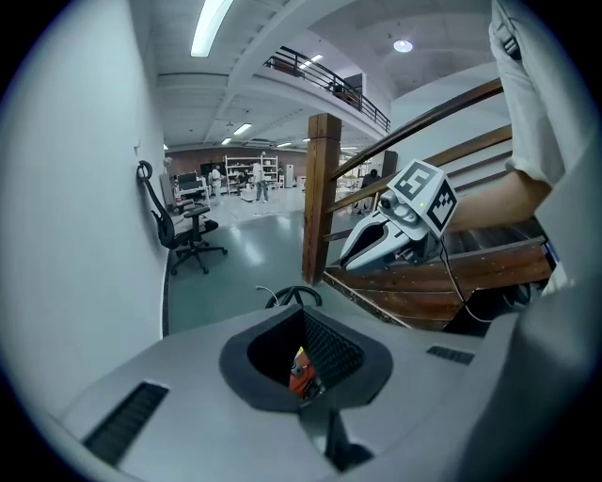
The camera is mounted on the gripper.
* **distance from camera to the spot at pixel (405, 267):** 714 mm
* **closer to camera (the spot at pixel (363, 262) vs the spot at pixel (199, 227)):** the spot at pixel (363, 262)
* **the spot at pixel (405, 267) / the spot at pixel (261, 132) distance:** 5395 mm
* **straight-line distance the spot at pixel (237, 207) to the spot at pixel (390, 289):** 4211 mm
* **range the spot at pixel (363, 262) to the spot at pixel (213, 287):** 1365 mm
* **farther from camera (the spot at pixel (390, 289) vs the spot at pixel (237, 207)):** the spot at pixel (237, 207)
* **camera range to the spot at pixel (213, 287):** 1146 mm
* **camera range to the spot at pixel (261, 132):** 4056 mm
